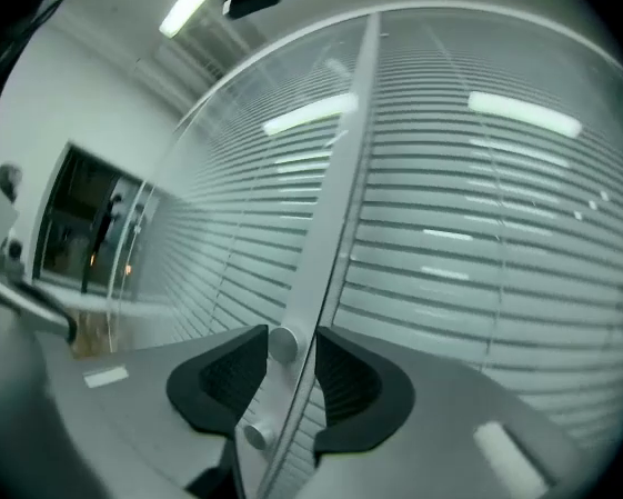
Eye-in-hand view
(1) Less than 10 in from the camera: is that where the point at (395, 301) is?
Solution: Yes.
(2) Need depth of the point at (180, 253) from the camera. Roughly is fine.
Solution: 14 in.
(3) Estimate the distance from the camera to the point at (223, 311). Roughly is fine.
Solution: 9 in.
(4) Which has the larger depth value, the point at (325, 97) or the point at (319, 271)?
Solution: The point at (325, 97).
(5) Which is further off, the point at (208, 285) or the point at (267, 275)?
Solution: The point at (208, 285).
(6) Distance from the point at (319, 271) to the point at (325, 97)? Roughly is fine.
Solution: 13 in.
